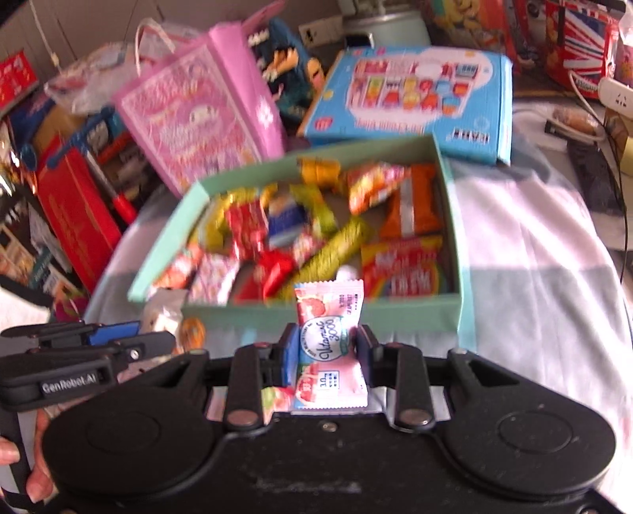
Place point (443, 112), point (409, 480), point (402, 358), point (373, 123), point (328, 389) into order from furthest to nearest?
point (373, 123) > point (443, 112) > point (328, 389) > point (402, 358) > point (409, 480)

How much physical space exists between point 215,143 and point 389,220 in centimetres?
31.6

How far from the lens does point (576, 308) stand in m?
0.196

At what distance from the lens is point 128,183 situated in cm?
67.0

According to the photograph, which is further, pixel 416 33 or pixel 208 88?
pixel 416 33

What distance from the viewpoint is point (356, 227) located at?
305 millimetres

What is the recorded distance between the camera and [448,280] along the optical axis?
236 millimetres

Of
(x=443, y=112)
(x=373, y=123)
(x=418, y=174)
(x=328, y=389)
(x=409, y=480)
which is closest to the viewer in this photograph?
(x=409, y=480)

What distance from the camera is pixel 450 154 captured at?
1.195 feet

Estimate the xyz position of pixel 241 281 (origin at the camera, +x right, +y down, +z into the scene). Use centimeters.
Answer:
(-10.3, 2.4, 34.0)

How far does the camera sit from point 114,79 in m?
0.480

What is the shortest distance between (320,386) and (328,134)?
1.335ft

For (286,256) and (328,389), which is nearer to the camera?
(328,389)

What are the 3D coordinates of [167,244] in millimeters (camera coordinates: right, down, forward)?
(-236, -25, 388)

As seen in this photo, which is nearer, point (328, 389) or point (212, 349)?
point (328, 389)

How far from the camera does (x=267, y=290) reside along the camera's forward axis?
0.295 metres

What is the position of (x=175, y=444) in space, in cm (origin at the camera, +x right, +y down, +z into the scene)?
(-2.9, 3.5, 4.3)

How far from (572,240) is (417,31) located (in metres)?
0.650

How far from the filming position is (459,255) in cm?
20.8

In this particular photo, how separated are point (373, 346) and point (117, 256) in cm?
63.9

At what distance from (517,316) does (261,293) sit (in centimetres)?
24.8

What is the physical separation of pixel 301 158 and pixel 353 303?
0.270 meters

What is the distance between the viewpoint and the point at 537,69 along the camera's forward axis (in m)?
0.476
